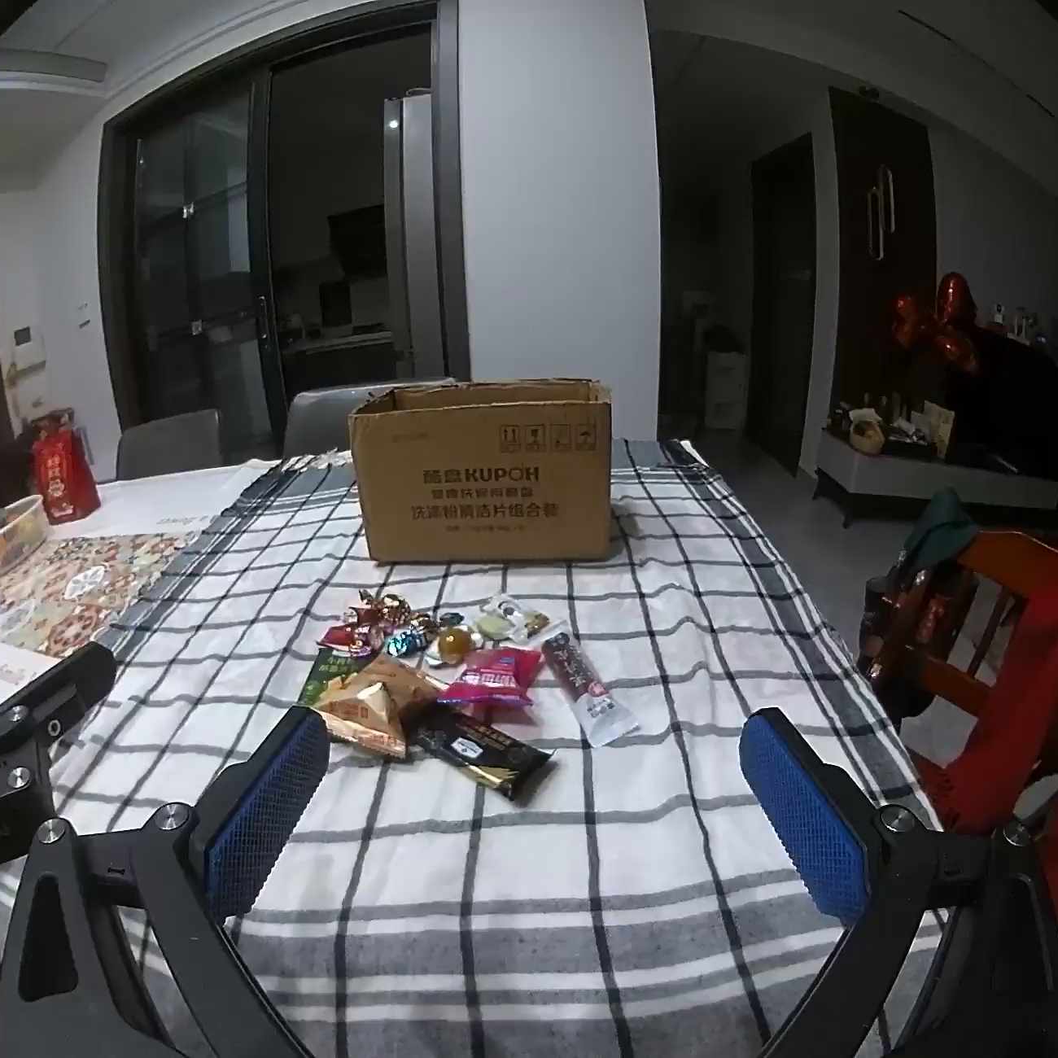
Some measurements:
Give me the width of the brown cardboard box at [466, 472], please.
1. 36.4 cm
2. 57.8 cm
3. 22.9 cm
3
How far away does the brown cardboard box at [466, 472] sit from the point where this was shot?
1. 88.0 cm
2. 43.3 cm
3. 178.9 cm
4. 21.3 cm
2
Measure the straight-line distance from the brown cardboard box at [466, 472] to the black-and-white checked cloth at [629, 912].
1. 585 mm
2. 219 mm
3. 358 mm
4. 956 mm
3
